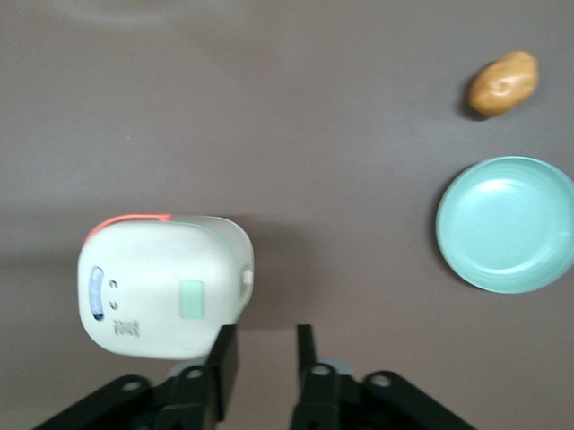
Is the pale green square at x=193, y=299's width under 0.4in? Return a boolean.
False
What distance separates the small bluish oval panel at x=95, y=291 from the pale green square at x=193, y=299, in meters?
Around 0.116m, point to point.
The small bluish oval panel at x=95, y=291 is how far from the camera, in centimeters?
39.3cm from the camera.
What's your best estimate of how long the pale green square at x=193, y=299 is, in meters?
Looks like 0.044m.
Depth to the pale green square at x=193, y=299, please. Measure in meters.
The depth is 0.382m.
